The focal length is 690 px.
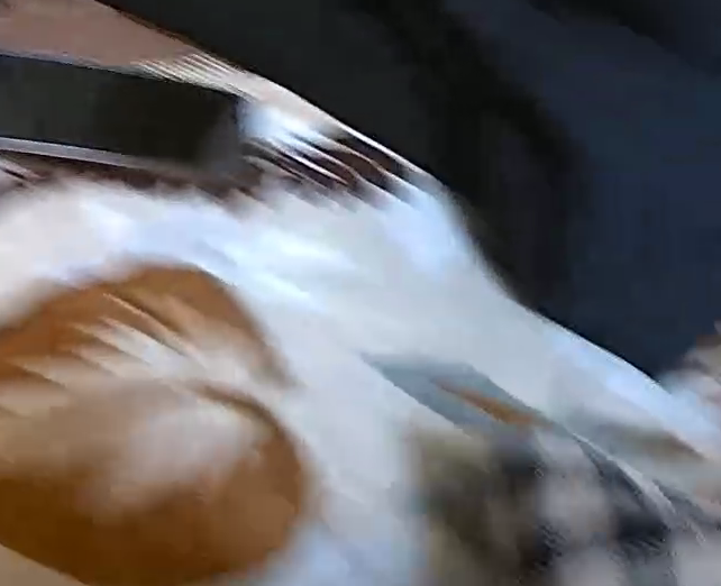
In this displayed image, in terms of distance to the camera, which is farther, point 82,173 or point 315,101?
point 315,101

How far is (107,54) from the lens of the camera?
13.20 inches

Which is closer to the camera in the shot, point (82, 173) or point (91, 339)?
point (91, 339)

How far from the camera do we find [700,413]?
0.315m

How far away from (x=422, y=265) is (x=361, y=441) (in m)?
0.110

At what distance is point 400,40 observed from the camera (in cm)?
38.3

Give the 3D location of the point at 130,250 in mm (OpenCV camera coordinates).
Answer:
(-87, -19, 250)

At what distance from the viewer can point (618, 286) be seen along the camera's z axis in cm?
30.9

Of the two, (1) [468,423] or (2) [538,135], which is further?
(2) [538,135]

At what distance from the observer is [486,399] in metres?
0.269

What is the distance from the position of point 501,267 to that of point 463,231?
0.028m

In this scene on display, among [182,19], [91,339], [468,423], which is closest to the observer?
[91,339]

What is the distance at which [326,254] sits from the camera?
0.296 metres

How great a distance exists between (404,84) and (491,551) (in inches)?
10.30

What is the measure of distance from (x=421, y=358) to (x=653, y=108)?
17.0 centimetres

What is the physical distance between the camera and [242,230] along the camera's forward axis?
285 mm

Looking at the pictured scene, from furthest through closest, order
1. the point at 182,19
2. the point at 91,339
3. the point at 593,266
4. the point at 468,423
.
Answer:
the point at 182,19 → the point at 593,266 → the point at 468,423 → the point at 91,339

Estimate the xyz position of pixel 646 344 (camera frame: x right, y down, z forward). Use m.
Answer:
(0.140, 0.023, 0.320)

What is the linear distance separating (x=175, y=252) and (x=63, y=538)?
120 mm

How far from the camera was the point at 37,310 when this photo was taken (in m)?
0.216

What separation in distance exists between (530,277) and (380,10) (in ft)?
0.634

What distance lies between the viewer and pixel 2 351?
20.1cm

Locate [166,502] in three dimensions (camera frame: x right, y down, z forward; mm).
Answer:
(-58, 56, 188)
